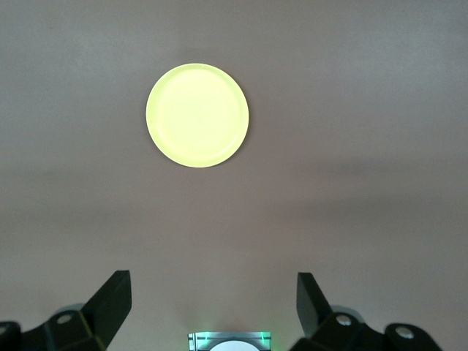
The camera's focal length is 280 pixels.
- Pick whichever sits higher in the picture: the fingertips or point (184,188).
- point (184,188)
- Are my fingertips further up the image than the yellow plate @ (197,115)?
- no
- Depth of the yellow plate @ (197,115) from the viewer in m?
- 0.522 m
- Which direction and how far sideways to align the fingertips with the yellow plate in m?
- 0.057 m left
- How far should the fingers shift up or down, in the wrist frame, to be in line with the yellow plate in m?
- 0.129 m up
